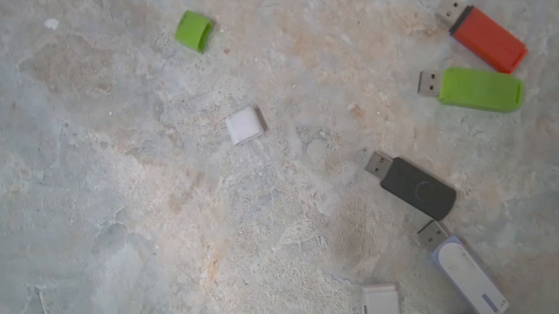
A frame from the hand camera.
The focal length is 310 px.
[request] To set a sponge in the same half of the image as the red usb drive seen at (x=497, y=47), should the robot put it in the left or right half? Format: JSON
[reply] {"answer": "right"}
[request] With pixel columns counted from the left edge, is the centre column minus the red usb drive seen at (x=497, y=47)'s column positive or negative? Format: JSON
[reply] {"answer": "negative"}
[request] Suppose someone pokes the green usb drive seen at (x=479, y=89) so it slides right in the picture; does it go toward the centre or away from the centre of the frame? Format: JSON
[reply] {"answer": "away from the centre"}
